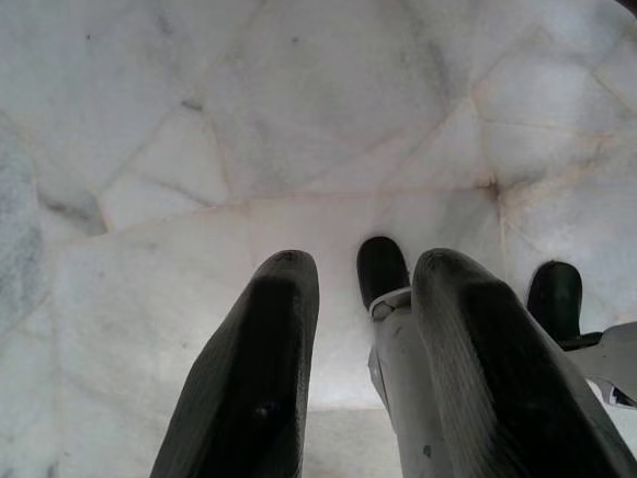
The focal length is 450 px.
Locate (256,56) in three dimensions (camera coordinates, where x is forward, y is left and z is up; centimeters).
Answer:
(67.6, 9.5, 27.8)

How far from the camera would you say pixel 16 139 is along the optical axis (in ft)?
2.344

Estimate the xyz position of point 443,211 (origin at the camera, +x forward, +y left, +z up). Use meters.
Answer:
(0.660, -0.187, 0.042)

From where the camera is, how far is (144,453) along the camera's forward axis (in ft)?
2.329

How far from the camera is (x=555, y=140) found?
64.6 centimetres

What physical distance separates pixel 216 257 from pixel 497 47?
52.9cm

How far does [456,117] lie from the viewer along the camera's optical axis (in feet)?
2.152

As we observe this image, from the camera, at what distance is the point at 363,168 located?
26.27 inches

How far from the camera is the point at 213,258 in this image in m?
0.690

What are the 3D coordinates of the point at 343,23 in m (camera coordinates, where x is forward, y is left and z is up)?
(0.665, -0.038, 0.326)

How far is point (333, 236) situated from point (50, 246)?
0.448 meters

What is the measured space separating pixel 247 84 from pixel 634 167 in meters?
0.592

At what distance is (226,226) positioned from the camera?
27.01 inches

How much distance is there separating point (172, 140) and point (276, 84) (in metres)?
0.182

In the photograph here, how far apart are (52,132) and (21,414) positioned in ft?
1.486

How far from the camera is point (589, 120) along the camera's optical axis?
642 millimetres

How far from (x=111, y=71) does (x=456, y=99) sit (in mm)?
534

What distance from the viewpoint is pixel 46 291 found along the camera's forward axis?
0.716m
